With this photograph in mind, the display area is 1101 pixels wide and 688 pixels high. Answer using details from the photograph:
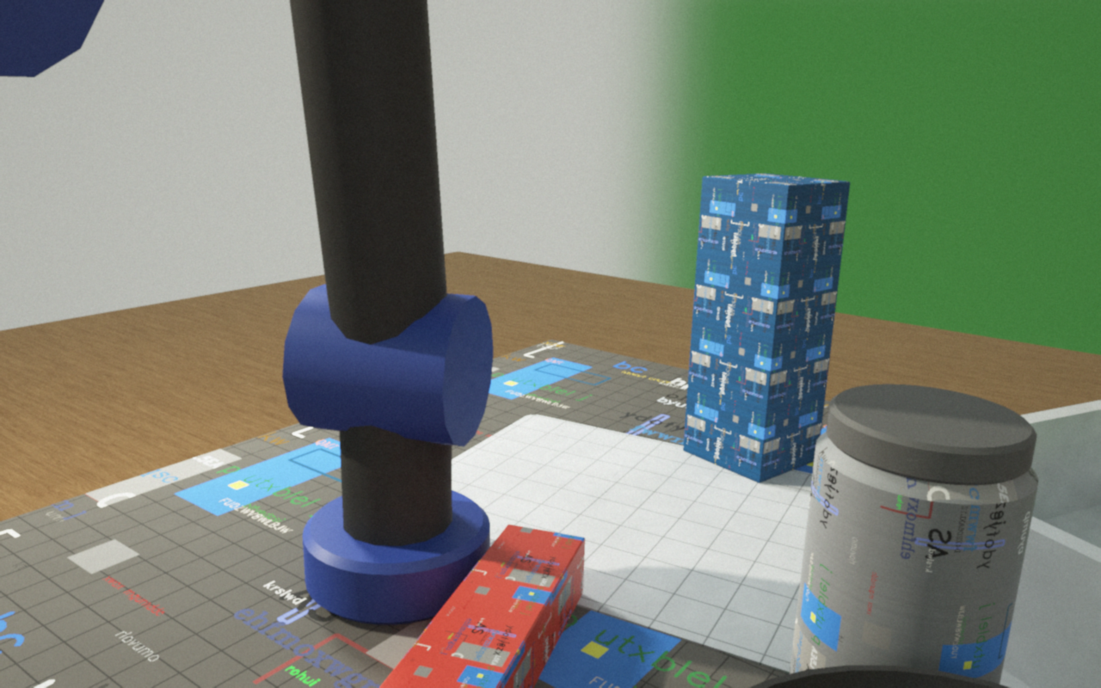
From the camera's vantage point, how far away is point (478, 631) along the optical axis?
0.377 m

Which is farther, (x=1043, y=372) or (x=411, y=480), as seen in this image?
(x=1043, y=372)

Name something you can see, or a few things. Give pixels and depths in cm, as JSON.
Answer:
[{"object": "jar", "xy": [915, 532], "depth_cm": 32.0}]

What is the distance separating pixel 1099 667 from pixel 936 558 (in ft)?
0.404

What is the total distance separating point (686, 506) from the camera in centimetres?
57.7

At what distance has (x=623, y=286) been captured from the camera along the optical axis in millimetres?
5605

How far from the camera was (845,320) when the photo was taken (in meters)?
4.864

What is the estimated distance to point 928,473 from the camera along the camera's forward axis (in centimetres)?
31.6

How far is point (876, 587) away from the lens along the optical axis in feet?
1.089

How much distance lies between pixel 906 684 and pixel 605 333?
415.6cm

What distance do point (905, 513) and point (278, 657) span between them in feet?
0.955

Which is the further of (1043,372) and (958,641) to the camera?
(1043,372)

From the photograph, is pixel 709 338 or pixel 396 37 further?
pixel 709 338

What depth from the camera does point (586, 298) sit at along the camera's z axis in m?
5.232

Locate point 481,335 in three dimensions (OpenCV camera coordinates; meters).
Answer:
(-0.036, -0.004, 0.453)

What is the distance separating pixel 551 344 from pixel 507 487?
14.77 inches

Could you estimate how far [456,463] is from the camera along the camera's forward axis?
0.636 m

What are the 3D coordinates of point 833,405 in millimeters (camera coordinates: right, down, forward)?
(116, 25, 355)
